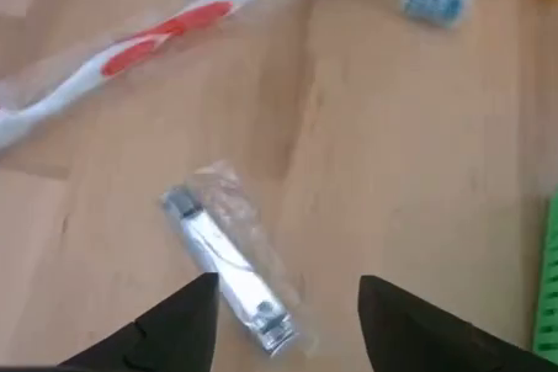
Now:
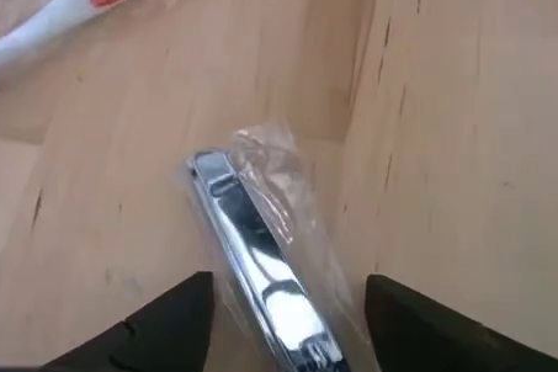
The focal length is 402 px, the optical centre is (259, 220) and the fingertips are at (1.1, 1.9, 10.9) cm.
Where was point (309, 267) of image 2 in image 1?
[259, 262]
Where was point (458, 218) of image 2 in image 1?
[358, 235]
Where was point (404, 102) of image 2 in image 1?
[326, 153]
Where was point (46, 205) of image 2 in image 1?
[70, 225]
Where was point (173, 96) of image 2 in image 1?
[161, 146]
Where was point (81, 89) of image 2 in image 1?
[94, 139]
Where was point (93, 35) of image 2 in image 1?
[101, 97]
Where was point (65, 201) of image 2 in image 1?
[84, 223]
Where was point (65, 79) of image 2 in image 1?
[82, 131]
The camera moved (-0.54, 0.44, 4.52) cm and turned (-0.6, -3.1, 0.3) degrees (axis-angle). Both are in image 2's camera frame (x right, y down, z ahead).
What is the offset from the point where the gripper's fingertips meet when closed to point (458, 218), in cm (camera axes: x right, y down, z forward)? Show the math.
Match in image 1: (358, 235)
Lens distortion: small
Without the rotation = (358, 235) rotated by (0.6, 3.1, -0.3) degrees = (381, 230)
Disparity in x = 381 - 458 = -77 px
Pixels from centre = 381 - 259 = 122 px
Depth = (focal length * move right - pixels from centre * move ahead) / disparity = (402 * (-0.54) - 122 * 4.52) / (-77) = (-217.08 - 551.44) / (-77) = -768.52 / (-77) = 10.0 cm
Right of the camera = (x - centre x) * depth / focal length = (458 - 259) * 10.0 / 402 = 5.0 cm
Down from the camera = (y - centre y) * depth / focal length = (218 - 220) * 10.0 / 402 = 0.0 cm
From the fingertips = (right, down, depth) - fingertips = (5.0, 0.0, 10.0) - (1.1, 1.9, 10.9) = (3.9, -1.9, -0.9) cm
Would closing now pinch that exact spot? no
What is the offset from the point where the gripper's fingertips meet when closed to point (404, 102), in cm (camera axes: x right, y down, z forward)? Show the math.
Match in image 1: (326, 153)
Lens distortion: small
Without the rotation = (326, 153) rotated by (0.6, 3.1, -0.3) degrees = (348, 148)
Disparity in x = 348 - 404 = -56 px
Pixels from centre = 348 - 259 = 89 px
Depth = (focal length * move right - pixels from centre * move ahead) / disparity = (402 * (-0.54) - 89 * 4.52) / (-56) = (-217.08 - 402.28) / (-56) = -619.36 / (-56) = 11.1 cm
Right of the camera = (x - centre x) * depth / focal length = (404 - 259) * 11.1 / 402 = 4.0 cm
Down from the camera = (y - centre y) * depth / focal length = (102 - 220) * 11.1 / 402 = -3.3 cm
From the fingertips = (right, down, depth) - fingertips = (4.0, -3.3, 11.1) - (1.1, 1.9, 10.9) = (2.9, -5.2, 0.2) cm
Would closing now pinch that exact spot? no
